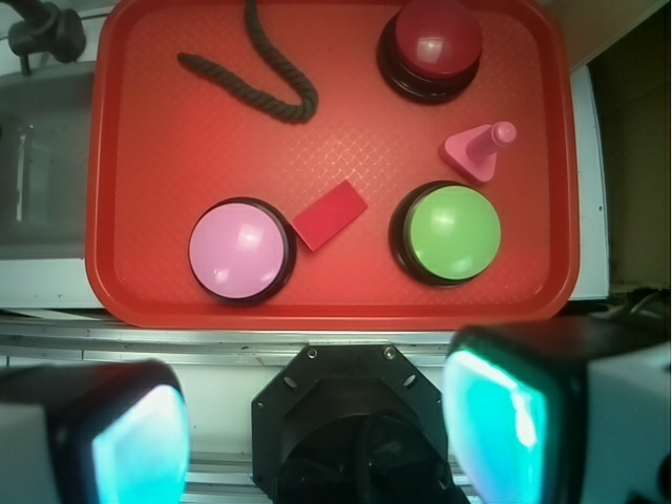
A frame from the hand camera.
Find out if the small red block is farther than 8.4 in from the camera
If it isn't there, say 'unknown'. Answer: Yes.
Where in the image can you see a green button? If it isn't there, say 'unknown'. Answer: (454,234)
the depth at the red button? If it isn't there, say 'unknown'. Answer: 10.2 in or so.
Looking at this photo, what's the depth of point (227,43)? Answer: About 11.5 in.
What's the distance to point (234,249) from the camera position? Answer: 9.7 in, roughly.
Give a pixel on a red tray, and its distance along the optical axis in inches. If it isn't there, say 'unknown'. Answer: (127,158), 11.2 in
